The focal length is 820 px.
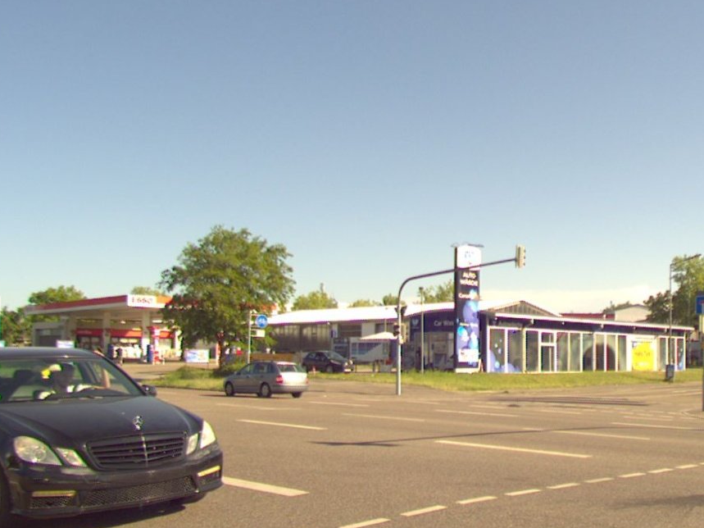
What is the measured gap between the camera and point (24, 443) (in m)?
7.66

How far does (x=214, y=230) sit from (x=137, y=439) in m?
39.3

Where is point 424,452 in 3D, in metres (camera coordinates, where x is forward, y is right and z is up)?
(12.36, 1.10, -2.81)

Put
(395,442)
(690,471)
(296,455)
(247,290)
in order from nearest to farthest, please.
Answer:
(690,471) → (296,455) → (395,442) → (247,290)

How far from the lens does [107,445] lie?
7.90 metres

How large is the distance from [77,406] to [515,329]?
4692cm

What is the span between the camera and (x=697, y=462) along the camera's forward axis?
10944mm

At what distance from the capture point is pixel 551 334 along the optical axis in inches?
2205

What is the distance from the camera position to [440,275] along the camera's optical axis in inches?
1421

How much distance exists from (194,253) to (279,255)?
16.0 ft

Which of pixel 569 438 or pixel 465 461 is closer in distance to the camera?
pixel 465 461

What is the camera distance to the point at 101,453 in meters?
8.05

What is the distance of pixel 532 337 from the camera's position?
189 ft

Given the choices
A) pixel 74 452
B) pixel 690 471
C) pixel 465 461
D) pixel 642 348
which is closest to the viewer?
pixel 74 452

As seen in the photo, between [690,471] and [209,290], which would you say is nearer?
[690,471]

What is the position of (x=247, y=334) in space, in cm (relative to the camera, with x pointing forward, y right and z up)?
(4805, -589, -401)

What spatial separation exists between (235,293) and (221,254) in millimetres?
3586

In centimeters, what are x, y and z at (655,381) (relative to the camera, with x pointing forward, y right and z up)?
(5650, 2190, -821)

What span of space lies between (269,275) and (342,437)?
36.6 metres

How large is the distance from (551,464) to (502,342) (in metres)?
49.6

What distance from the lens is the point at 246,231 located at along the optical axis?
47722 millimetres

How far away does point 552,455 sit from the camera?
11.9 m

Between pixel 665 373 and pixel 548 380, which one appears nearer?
pixel 548 380
